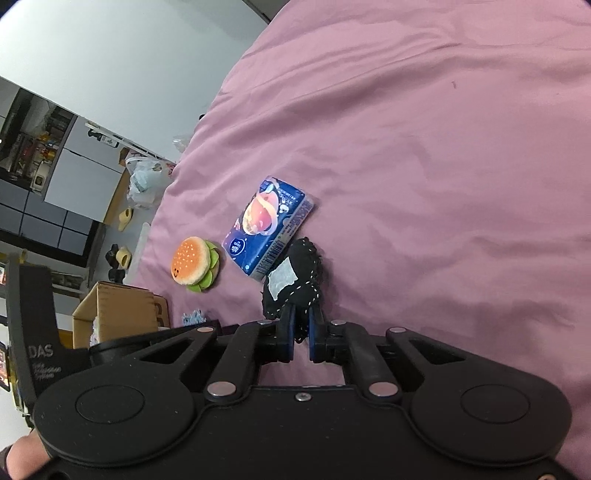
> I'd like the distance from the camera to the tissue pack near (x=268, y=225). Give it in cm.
around 19.6 centimeters
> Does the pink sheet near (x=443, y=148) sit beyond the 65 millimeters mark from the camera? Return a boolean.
true
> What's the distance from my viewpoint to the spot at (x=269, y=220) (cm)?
around 19.6 centimeters
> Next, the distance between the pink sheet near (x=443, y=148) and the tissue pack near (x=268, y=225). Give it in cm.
around 13.0 centimeters
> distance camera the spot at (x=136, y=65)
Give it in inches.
around 32.9 inches
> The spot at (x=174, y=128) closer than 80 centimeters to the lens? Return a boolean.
false
